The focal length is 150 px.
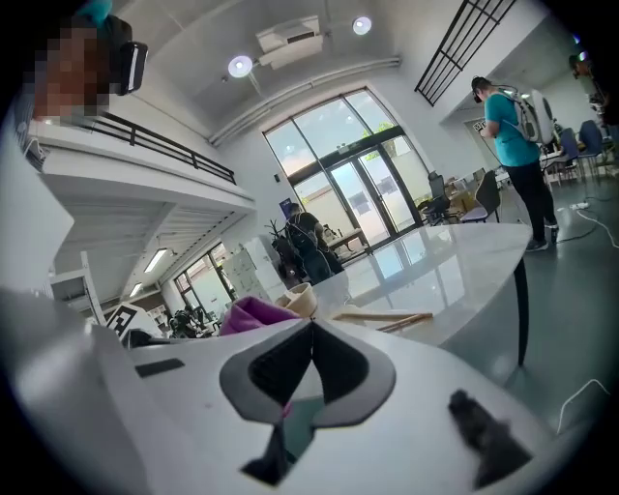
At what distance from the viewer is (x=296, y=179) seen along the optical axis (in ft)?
12.09

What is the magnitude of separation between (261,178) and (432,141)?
4777 millimetres

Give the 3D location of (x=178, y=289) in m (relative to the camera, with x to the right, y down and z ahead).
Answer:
(-5.434, 1.658, 4.607)

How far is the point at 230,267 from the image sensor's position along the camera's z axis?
3.42 metres

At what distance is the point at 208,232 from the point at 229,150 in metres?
2.56

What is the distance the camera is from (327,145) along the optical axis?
138.66 inches

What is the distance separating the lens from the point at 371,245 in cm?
365.0

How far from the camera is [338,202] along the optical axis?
365.2 centimetres

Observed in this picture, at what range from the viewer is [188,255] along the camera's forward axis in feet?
13.27

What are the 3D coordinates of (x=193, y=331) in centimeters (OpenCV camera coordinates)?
(-364.0, 253.7, 342.0)

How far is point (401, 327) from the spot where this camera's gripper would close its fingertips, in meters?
0.30

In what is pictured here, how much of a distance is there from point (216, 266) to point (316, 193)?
390.6cm

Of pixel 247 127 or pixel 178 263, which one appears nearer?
pixel 247 127

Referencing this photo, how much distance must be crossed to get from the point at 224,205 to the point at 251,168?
5.371ft

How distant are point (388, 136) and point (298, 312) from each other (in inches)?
187.99

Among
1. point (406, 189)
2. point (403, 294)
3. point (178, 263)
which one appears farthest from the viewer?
point (178, 263)

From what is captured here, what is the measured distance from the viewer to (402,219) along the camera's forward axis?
11.411 ft

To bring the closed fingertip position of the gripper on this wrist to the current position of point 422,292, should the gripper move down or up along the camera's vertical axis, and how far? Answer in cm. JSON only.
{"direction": "down", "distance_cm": 6.8}

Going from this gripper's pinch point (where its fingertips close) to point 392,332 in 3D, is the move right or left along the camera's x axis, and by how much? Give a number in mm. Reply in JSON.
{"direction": "right", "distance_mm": 187}

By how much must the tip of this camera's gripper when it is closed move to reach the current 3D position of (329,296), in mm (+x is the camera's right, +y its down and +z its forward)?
(84, 162, 534)

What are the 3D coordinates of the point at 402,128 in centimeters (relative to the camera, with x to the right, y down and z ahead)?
(255.8, -341.7, 304.0)

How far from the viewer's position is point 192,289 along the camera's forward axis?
455.6cm

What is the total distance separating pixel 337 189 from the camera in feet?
11.87

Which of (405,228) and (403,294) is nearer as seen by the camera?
(403,294)

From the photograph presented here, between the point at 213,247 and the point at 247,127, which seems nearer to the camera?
the point at 247,127

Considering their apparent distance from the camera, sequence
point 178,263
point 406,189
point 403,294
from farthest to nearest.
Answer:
point 178,263, point 406,189, point 403,294

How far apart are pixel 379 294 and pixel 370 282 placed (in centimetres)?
11.5
